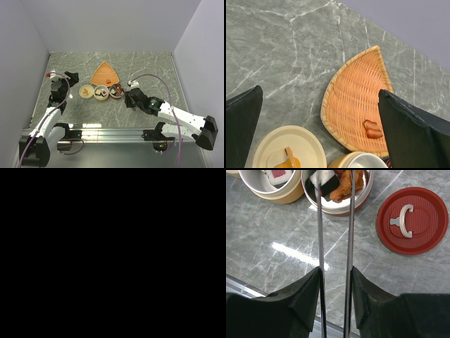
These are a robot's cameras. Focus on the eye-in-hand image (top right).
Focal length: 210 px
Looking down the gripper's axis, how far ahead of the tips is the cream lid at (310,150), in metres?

About 0.02 metres.

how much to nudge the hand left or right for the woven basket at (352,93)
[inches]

Right: 2 inches.

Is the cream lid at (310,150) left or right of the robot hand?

Left.

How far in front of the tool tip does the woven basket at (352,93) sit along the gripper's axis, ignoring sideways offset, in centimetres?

About 15 centimetres.

